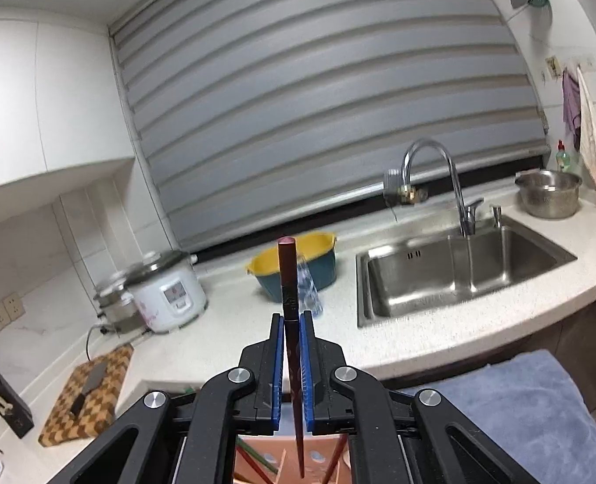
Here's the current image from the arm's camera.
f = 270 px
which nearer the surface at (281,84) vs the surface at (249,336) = The surface at (249,336)
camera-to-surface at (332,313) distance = 613mm
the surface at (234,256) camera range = 1140mm
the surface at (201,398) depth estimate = 64mm
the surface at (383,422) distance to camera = 54mm
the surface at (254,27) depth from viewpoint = 786mm
